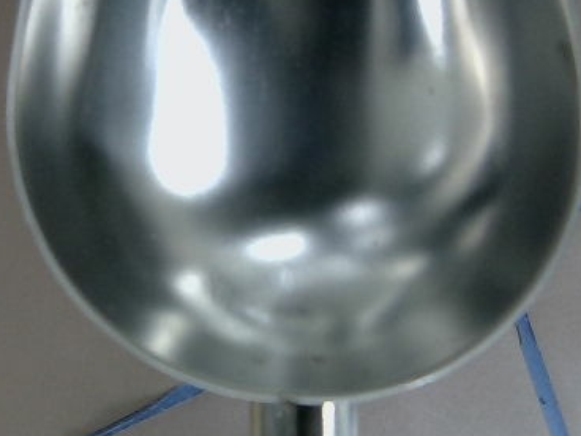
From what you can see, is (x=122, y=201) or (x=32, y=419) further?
(x=32, y=419)

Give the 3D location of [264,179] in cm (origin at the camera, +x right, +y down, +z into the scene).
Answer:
(-0.5, -0.8, 14.5)

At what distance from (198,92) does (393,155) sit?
4.2 centimetres

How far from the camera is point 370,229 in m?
0.146

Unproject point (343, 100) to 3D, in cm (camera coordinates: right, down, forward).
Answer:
(1.1, -2.4, 14.8)

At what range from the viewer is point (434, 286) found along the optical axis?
0.474 feet

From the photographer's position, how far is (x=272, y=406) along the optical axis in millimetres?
128

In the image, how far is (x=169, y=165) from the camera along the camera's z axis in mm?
143

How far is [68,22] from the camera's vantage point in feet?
0.475

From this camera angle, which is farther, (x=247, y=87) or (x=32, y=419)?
(x=32, y=419)

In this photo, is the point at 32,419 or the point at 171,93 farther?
the point at 32,419

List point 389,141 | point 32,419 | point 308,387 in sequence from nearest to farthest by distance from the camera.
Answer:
1. point 308,387
2. point 389,141
3. point 32,419

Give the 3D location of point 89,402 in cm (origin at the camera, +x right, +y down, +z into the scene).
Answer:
(-10.6, 9.6, 38.4)

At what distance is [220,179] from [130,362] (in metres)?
0.261

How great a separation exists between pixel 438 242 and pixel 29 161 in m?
0.083

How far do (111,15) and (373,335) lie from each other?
3.21 inches

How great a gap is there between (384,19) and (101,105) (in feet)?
0.199

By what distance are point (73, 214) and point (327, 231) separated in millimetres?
50

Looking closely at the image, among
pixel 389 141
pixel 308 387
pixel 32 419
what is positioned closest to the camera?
pixel 308 387

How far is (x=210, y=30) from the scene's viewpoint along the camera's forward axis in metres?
0.146

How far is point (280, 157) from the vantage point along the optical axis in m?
0.145

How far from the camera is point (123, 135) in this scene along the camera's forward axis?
14.3 cm

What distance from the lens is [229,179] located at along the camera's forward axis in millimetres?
144
